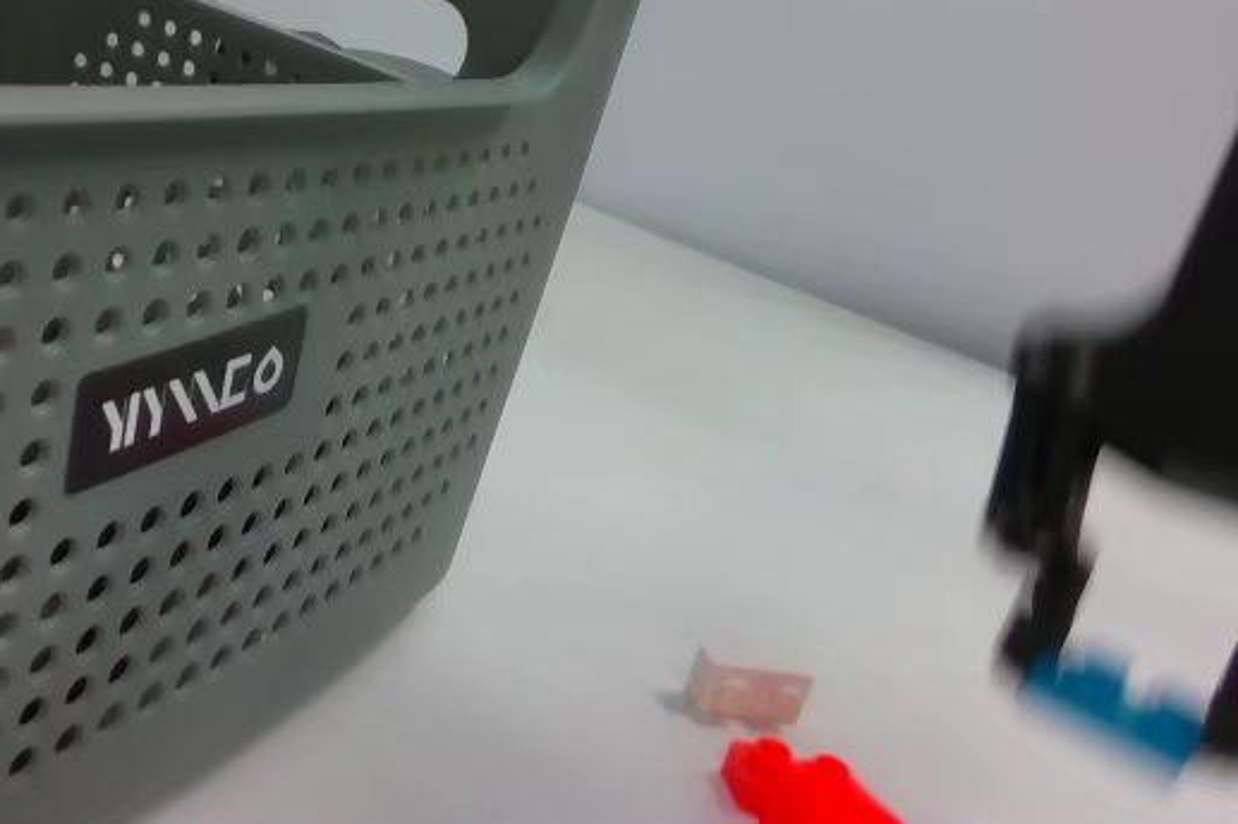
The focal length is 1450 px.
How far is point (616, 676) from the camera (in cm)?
40.5
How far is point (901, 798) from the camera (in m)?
0.386
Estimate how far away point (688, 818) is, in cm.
35.4
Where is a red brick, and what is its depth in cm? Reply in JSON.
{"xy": [808, 803], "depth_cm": 34.5}
